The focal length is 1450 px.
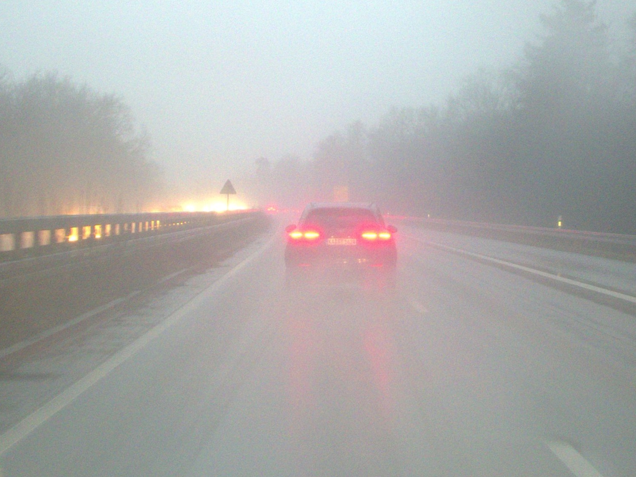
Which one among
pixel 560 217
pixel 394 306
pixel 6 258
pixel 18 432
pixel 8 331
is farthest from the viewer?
pixel 560 217

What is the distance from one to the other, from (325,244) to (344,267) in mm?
468

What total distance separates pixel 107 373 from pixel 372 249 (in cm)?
982

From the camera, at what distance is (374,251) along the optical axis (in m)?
22.7

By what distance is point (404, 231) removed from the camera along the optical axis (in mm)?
22535

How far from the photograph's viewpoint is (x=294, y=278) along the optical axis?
74.7ft

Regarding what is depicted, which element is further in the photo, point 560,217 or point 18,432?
point 560,217

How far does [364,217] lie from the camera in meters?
22.8

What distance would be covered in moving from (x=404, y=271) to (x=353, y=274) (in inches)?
31.5

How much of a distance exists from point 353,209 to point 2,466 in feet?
46.9

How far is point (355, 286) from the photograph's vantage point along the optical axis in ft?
74.4

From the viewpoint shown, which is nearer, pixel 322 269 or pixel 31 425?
pixel 31 425

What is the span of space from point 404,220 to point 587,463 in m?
14.2

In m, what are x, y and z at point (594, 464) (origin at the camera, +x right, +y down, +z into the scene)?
(1.65, 1.34, 8.66)

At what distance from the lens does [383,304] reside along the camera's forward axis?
74.0 ft

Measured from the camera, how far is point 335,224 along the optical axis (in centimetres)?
2268

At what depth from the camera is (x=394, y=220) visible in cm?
2281

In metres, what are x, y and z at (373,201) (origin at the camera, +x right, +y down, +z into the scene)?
(0.88, -0.57, 22.75)

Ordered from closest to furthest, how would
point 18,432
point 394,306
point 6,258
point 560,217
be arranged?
point 18,432
point 6,258
point 394,306
point 560,217

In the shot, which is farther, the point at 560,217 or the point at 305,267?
the point at 560,217

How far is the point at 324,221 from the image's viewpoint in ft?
74.6

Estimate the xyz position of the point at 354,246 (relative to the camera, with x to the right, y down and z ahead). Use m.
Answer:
(0.57, 0.12, 22.71)

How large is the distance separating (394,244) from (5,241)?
6457mm
